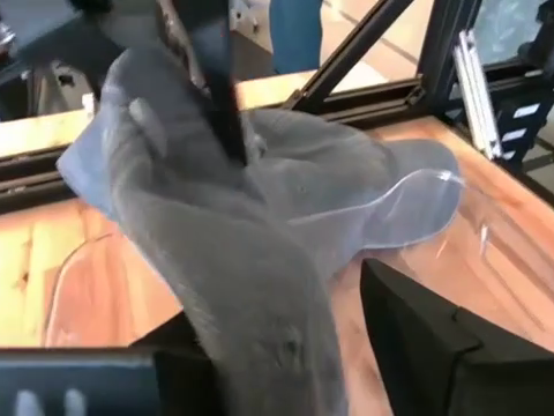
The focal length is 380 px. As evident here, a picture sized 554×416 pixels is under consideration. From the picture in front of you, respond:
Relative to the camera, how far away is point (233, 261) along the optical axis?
83 millimetres

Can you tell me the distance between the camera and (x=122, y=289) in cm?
31.1

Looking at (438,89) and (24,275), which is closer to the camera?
(24,275)

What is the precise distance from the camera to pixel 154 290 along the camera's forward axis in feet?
1.017

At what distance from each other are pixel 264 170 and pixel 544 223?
0.287 meters

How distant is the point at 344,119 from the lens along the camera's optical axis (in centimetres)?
47.3

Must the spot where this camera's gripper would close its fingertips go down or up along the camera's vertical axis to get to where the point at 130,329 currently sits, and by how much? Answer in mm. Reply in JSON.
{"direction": "down", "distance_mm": 73}

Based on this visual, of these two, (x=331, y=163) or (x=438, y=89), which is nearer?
(x=331, y=163)

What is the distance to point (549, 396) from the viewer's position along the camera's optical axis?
1.59 inches

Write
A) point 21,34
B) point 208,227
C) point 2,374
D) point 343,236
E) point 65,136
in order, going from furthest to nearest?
point 65,136
point 343,236
point 21,34
point 208,227
point 2,374

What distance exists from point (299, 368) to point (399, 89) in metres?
0.505

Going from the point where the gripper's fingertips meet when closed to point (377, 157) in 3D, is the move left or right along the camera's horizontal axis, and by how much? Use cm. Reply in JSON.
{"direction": "right", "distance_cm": 7.9}

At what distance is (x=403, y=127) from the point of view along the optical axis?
0.487 metres

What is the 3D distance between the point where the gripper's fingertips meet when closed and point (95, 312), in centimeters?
25.1

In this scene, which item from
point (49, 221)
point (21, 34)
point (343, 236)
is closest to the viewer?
point (21, 34)

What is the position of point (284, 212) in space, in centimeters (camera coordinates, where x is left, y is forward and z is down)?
(-0.6, 28.7, 0.3)

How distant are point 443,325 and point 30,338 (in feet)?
1.024

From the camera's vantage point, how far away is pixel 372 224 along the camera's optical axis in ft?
1.044

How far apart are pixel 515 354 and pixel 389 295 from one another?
2.9cm

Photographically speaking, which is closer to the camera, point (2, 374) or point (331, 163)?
point (2, 374)

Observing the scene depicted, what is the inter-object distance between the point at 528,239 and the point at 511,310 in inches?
3.54

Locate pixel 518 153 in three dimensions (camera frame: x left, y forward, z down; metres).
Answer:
(-0.412, 0.621, -0.093)

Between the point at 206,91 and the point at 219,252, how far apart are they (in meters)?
0.073

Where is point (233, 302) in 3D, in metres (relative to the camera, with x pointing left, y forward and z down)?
(0.009, 0.076, 0.019)

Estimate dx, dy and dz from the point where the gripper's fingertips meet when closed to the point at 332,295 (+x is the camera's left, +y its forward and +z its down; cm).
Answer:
(-3.3, 19.6, 5.2)

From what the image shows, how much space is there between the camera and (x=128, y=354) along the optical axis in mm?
37

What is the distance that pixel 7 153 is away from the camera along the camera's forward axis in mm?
439
